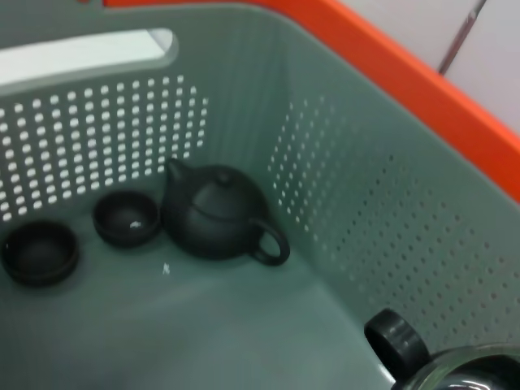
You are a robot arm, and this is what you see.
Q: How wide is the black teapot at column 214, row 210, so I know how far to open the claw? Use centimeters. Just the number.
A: 8.1
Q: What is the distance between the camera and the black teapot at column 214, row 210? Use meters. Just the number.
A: 0.350
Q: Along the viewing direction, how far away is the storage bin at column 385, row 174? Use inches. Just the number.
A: 11.7
